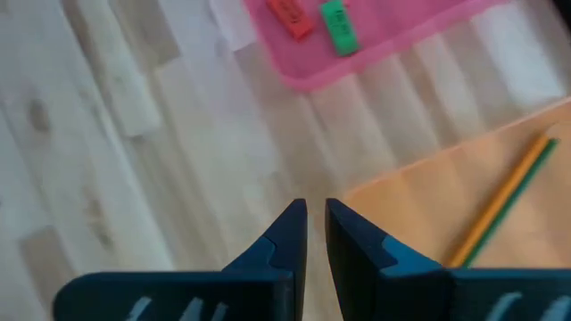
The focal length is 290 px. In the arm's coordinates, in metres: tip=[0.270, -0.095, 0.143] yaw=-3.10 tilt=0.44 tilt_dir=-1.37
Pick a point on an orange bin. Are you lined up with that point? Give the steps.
Orange bin: at (464, 205)
Where the gripper would land: (315, 194)
Offset right in the picture ~ 0.132 m
Offset up in the picture ~ -0.009 m
Picture right, in the arm's axes = (cos(yaw), sin(yaw)) = (cos(-3.10), sin(-3.10)) = (-0.999, -0.042)
Picture up, in the arm's axes = (-sin(yaw), cos(yaw)) = (0.042, -0.999)
Move = offset right * picture right + offset up * picture up = 0.132 * (-0.999, -0.042) + (-0.009) * (0.042, -0.999) = (-0.132, 0.003) m
Target = tip + move = (0.270, -0.095) + (-0.132, 0.003) = (0.138, -0.092) m
Distance to move = sqrt((-0.132)**2 + 0.003**2) = 0.132 m
Lined up (within 0.02 m)? 0.132 >= 0.02, so no
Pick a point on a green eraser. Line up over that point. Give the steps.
Green eraser: at (337, 25)
Where the gripper would land: (315, 194)
Offset right in the picture ~ 0.020 m
Offset up in the picture ~ 0.150 m
Picture right, in the arm's axes = (cos(yaw), sin(yaw)) = (cos(-3.10), sin(-3.10)) = (-0.999, -0.042)
Picture up, in the arm's axes = (-sin(yaw), cos(yaw)) = (0.042, -0.999)
Move = offset right * picture right + offset up * picture up = 0.020 * (-0.999, -0.042) + 0.150 * (0.042, -0.999) = (-0.014, -0.151) m
Target = tip + move = (0.270, -0.095) + (-0.014, -0.151) = (0.256, -0.246) m
Distance to move = sqrt((-0.014)**2 + (-0.151)**2) = 0.152 m
Lined up already (within 0.02 m)? 0.152 >= 0.02, so no
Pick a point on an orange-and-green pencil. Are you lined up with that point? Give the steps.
Orange-and-green pencil: at (504, 198)
Where the gripper would land: (315, 194)
Offset right in the picture ~ 0.164 m
Offset up in the picture ~ -0.004 m
Picture right, in the arm's axes = (cos(yaw), sin(yaw)) = (cos(-3.10), sin(-3.10)) = (-0.999, -0.042)
Picture up, in the arm's axes = (-sin(yaw), cos(yaw)) = (0.042, -0.999)
Move = offset right * picture right + offset up * picture up = 0.164 * (-0.999, -0.042) + (-0.004) * (0.042, -0.999) = (-0.164, -0.003) m
Target = tip + move = (0.270, -0.095) + (-0.164, -0.003) = (0.106, -0.098) m
Distance to move = sqrt((-0.164)**2 + (-0.003)**2) = 0.164 m
Lined up (within 0.02 m)? 0.164 >= 0.02, so no
